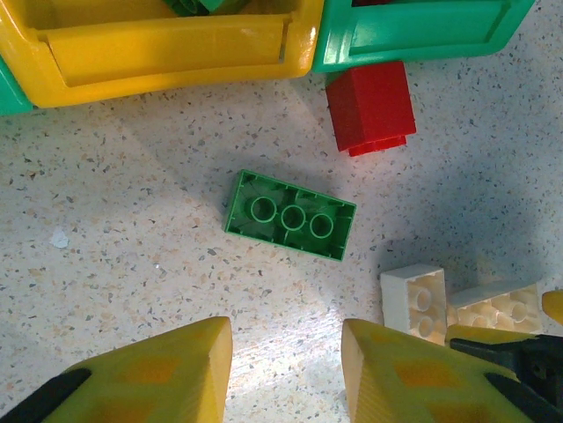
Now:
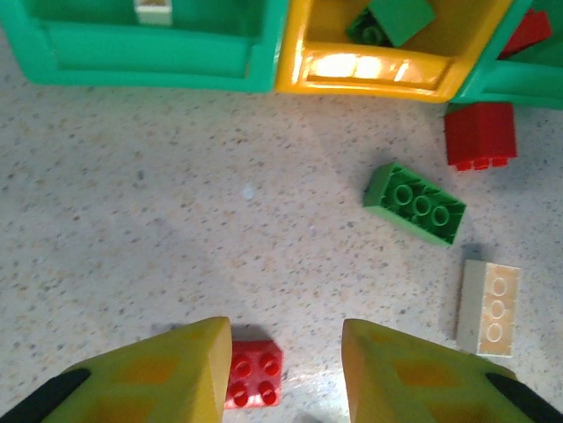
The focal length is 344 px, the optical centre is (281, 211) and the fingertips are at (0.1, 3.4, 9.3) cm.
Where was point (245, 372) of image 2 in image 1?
out of view
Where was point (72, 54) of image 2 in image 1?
out of view
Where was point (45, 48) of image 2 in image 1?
out of view
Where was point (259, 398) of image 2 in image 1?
out of view
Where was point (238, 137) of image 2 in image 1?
[30, 170]
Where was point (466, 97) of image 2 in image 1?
[333, 64]
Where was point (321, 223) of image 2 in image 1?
[171, 258]
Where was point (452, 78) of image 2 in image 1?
[298, 43]
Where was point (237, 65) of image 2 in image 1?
out of view
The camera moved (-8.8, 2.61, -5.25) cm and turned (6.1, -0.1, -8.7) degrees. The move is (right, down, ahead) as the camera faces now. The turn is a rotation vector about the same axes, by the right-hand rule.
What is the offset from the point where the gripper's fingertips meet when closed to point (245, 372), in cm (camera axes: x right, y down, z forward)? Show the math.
Match in image 1: out of view, so can't triangulate
Depth ≈ 18.8 cm
Right of the camera = (x - centre x) * depth / focal length = (245 - 281) * 18.8 / 344 = -2.0 cm
Down from the camera = (y - centre y) * depth / focal length = (372 - 211) * 18.8 / 344 = 8.8 cm
Offset = (right, down, depth) - fingertips = (-2.0, 8.8, 18.8) - (0.1, 3.4, 9.3) = (-2.1, 5.4, 9.5) cm
Between the fingers? no
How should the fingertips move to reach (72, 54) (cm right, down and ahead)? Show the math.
Match in image 1: out of view, so can't triangulate
Depth ≈ 15.8 cm
Right of the camera = (x - centre x) * depth / focal length = (72 - 281) * 15.8 / 344 = -9.6 cm
Down from the camera = (y - centre y) * depth / focal length = (54 - 211) * 15.8 / 344 = -7.2 cm
Offset = (right, down, depth) - fingertips = (-9.6, -7.2, 15.8) - (0.1, 3.4, 9.3) = (-9.7, -10.6, 6.5) cm
Between the fingers? no
